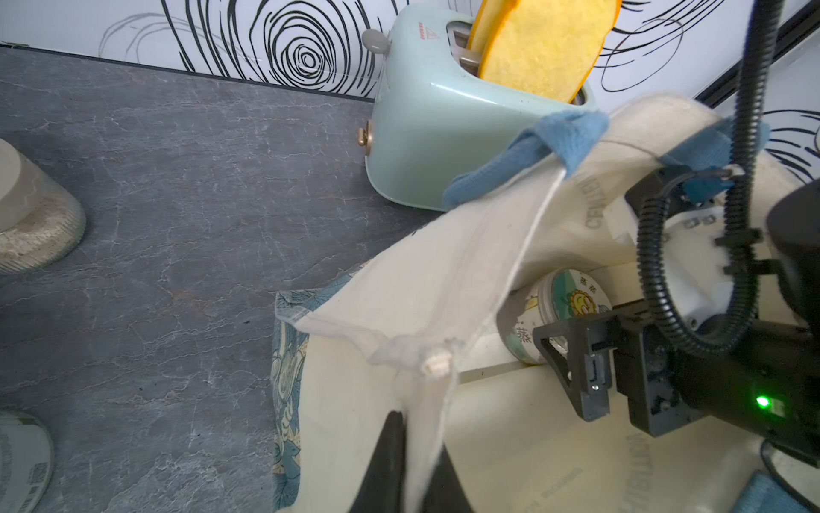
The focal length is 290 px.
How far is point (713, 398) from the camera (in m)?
0.16
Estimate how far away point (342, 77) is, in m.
0.45
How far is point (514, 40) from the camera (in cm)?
24.8
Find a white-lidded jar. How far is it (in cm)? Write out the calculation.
Position in the image: (565, 296)
Opposite edges: (506, 346), (591, 277)
Span in the image = sqrt((591 - 506)^2 + (346 - 277)^2) = 109 px
Physical span: about 10.8 cm
Depth = focal length * physical span / span in the image = 290 * 10.8 / 109 = 28.7 cm
